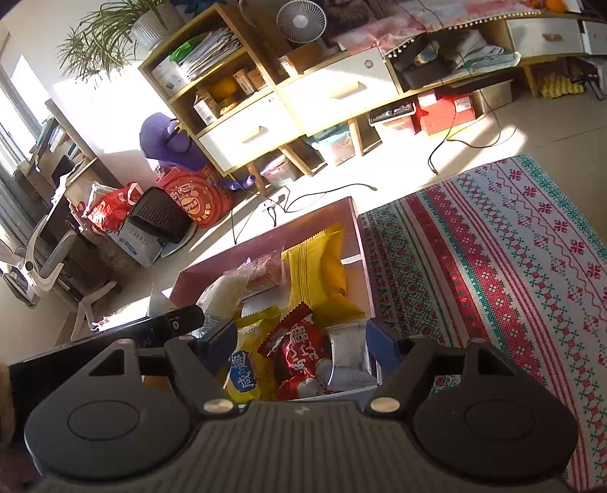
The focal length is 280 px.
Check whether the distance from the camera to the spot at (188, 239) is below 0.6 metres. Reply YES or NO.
NO
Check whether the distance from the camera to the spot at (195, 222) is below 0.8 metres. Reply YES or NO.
NO
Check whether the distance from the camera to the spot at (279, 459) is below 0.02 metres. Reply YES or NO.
NO
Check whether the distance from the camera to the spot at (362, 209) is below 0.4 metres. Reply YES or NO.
NO
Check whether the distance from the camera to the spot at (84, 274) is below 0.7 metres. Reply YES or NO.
NO
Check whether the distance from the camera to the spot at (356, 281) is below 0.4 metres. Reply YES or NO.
YES
